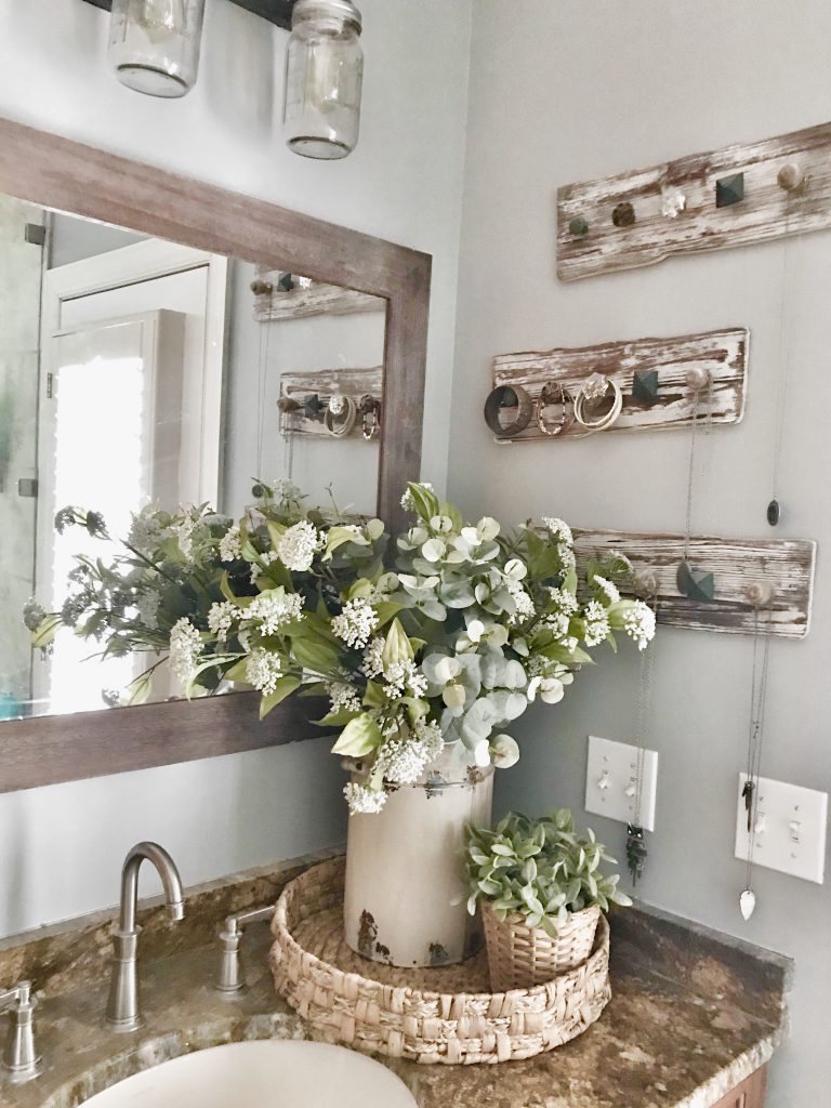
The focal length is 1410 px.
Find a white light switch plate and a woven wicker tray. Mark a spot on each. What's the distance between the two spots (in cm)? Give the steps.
White light switch plate: at (619, 781), depth ≈ 174.7 cm
Woven wicker tray: at (420, 996), depth ≈ 149.9 cm
Offset across the image ≈ 31.0 cm
Depth offset = 174.7 - 149.9 = 24.8 cm
Total distance = √(offset across the image² + depth offset²) = √(31.0² + 24.8²) = 39.7 cm
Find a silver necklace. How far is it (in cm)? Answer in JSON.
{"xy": [754, 759], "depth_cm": 162.4}
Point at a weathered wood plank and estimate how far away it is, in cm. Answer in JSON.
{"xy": [624, 369], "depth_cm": 174.5}
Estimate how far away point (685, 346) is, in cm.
168.6
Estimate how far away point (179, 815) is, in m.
1.702
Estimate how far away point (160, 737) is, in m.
1.651
